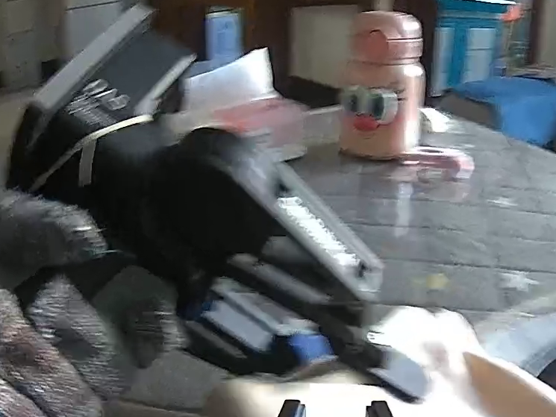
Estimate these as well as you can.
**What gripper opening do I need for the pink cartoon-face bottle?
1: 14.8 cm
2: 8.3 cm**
2

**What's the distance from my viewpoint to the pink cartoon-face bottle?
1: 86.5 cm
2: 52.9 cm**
2

